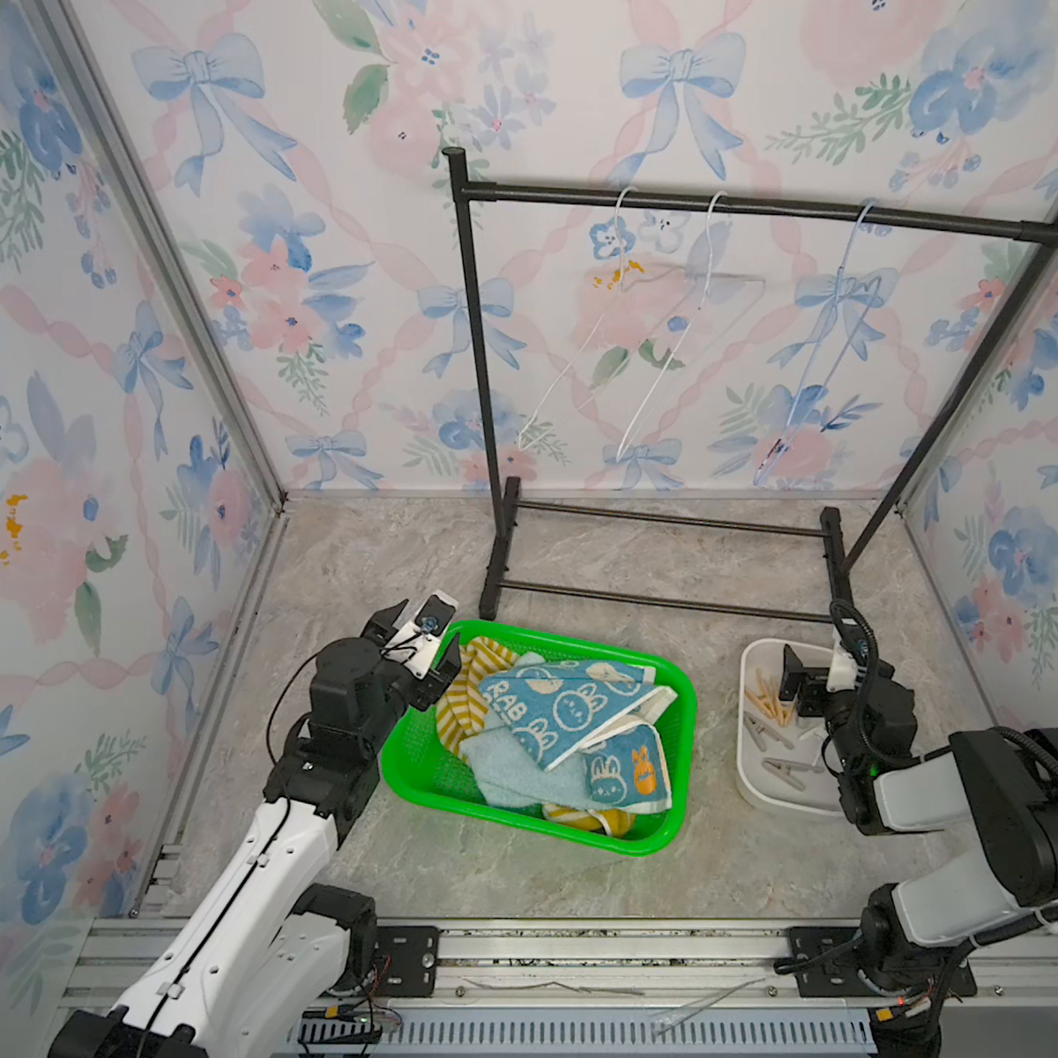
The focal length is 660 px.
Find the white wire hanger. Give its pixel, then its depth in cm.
(658, 459), 121.8 cm
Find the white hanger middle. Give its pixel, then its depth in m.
(708, 294), 0.975 m
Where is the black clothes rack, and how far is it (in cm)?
(495, 587), 108.4 cm
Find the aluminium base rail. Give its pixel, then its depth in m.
(404, 987), 0.740 m
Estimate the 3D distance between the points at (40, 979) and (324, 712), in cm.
47.7
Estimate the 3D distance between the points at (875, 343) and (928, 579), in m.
0.434
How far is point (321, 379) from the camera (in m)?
1.085
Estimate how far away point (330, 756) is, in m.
0.605
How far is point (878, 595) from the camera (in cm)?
109.1
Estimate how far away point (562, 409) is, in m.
1.134
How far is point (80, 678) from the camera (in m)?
0.749
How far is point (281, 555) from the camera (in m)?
1.169
